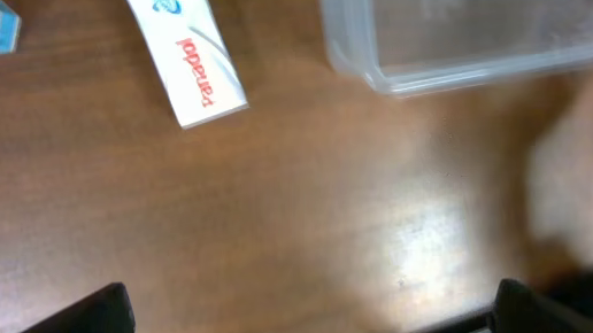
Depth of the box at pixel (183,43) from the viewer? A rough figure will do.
about 0.25m
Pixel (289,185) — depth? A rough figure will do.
about 0.33m
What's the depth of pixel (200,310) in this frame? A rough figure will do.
about 0.33m
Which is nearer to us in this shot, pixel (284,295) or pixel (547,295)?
pixel (284,295)
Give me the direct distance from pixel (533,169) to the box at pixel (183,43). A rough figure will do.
about 0.36m
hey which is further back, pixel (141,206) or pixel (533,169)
pixel (533,169)
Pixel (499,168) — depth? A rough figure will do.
about 0.37m
